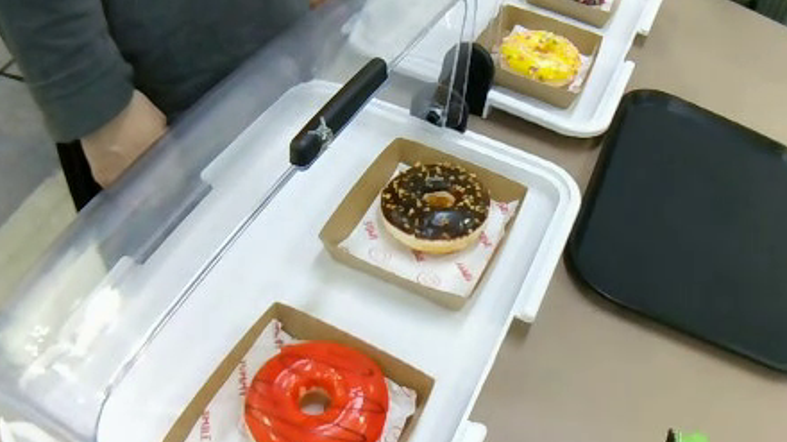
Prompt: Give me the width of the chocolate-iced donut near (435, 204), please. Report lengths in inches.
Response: Probably around 3.6 in.

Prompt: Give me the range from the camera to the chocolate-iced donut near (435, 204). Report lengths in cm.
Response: About 55.0 cm.

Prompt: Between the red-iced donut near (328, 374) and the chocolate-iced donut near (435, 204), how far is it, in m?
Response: Looks like 0.192 m.

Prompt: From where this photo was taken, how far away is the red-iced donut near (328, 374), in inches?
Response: The depth is 16.5 in.

